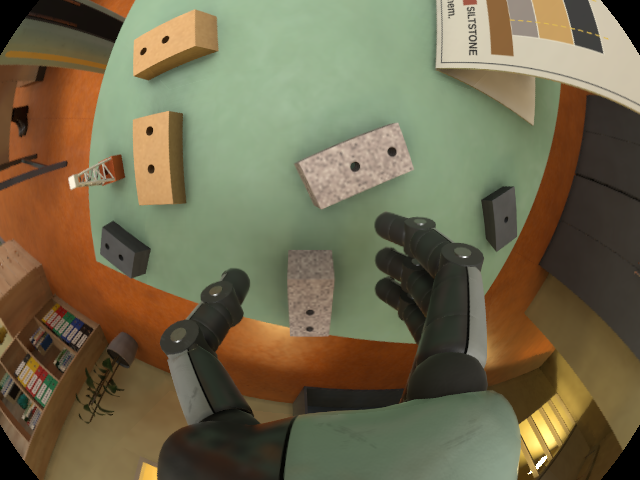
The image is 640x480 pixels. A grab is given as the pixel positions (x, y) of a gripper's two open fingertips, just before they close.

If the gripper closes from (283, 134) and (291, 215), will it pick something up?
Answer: No

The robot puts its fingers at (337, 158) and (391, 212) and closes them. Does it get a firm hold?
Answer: No

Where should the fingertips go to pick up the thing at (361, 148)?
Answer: [[338, 130], [365, 196]]

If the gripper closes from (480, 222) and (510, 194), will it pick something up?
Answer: Yes

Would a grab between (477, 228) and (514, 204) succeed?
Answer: Yes

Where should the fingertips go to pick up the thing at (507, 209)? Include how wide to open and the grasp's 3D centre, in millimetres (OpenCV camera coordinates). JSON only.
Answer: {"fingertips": [[480, 232], [509, 183]], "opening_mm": 83, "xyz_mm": [238, -44, 233]}

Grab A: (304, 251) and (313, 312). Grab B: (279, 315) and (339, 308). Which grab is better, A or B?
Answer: B

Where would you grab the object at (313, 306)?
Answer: [[280, 291], [338, 291]]

